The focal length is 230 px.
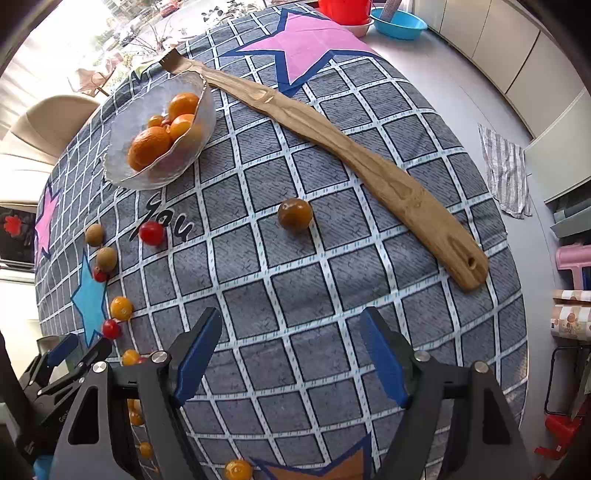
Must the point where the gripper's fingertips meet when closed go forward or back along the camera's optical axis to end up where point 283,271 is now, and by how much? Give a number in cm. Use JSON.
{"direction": "forward", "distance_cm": 2.6}

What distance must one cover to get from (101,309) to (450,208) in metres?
0.362

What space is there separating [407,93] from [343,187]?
11.7 cm

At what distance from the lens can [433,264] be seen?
0.441 ft

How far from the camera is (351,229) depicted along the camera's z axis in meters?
0.151

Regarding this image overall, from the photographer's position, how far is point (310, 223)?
157 millimetres

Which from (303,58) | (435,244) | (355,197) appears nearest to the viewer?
(435,244)

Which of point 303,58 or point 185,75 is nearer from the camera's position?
point 185,75

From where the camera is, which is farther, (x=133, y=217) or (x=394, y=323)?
(x=133, y=217)

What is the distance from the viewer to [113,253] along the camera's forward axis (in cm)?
18.6

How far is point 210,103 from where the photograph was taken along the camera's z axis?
5.92 inches

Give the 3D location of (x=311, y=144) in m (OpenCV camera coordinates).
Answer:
(0.017, -0.085, 0.165)

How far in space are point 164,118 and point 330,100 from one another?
173mm

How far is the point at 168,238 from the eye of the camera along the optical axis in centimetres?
18.1

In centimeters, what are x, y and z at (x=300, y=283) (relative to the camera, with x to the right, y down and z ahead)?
(0.7, 2.1, 15.2)

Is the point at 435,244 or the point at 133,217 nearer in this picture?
the point at 435,244

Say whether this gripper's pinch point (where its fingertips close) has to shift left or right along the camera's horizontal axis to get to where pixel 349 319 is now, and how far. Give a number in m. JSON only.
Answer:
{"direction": "right", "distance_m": 0.038}

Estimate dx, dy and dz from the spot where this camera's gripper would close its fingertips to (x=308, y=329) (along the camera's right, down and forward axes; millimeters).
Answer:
(11, 16, 18)

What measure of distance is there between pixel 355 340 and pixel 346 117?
173mm

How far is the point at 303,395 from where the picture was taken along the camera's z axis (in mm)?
141

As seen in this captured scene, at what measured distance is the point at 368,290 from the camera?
0.143 metres

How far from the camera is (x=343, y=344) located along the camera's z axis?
0.464ft

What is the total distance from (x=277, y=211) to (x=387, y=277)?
86 mm

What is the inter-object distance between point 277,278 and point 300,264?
0.72 inches

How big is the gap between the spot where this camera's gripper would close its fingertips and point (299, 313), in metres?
0.023

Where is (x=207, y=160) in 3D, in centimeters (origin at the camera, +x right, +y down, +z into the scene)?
(-7.3, -8.2, 18.2)

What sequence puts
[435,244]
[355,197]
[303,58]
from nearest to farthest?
[435,244] → [355,197] → [303,58]
